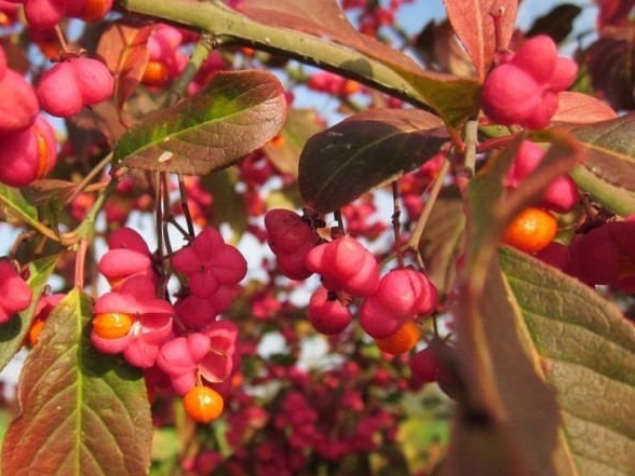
Is the red berry cluster seen at <156, 316> more than 0.5 inches wide, edge to edge?
yes
Range to the thin stem seen at <268, 40>? A rough figure will do. Say it as you would aloud.
eight inches
